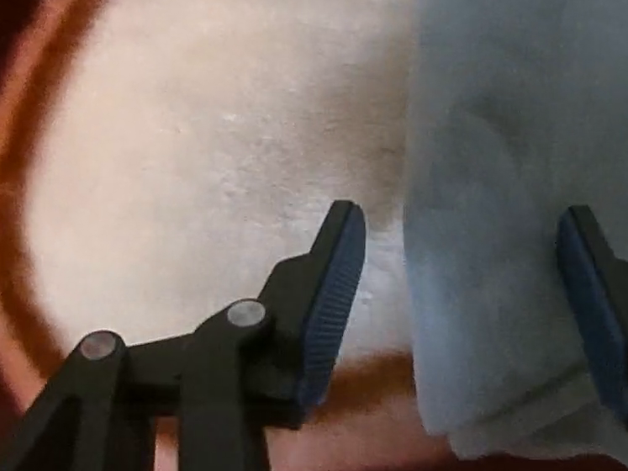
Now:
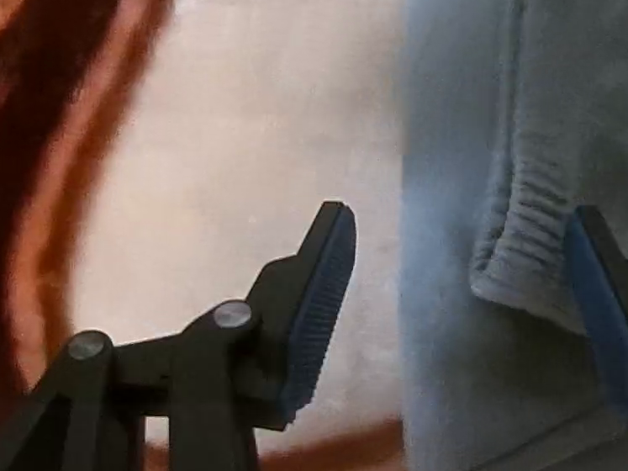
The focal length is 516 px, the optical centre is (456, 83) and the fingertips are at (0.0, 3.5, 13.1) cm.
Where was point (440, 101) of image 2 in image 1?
out of view
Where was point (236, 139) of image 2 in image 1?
[219, 29]
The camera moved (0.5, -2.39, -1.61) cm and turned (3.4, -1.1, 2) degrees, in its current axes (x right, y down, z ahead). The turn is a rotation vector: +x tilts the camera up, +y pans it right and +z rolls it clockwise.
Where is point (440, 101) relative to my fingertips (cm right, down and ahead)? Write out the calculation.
Match in image 1: out of view, so can't triangulate
Depth by eye ≈ 16.3 cm
Right of the camera = (x - centre x) · depth / focal length = (440 - 456) · 16.3 / 516 = -0.5 cm
Down from the camera = (y - centre y) · depth / focal length = (101 - 83) · 16.3 / 516 = 0.6 cm
From the fingertips = (right, down, depth) - fingertips = (-0.5, 0.6, 16.3) - (0.0, 3.5, 13.1) = (-0.5, -2.9, 3.2) cm
Between the fingers? no
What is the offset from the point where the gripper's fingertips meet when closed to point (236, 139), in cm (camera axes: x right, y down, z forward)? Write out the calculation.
Match in image 1: (219, 29)
Lens distortion: too large to triangulate
Depth by eye ≈ 16.1 cm
Right of the camera ≈ -7.4 cm
Down from the camera ≈ 1.9 cm
From the fingertips = (right, down, depth) - fingertips = (-7.4, 1.9, 16.1) - (0.0, 3.5, 13.1) = (-7.4, -1.6, 3.0) cm
Between the fingers? no
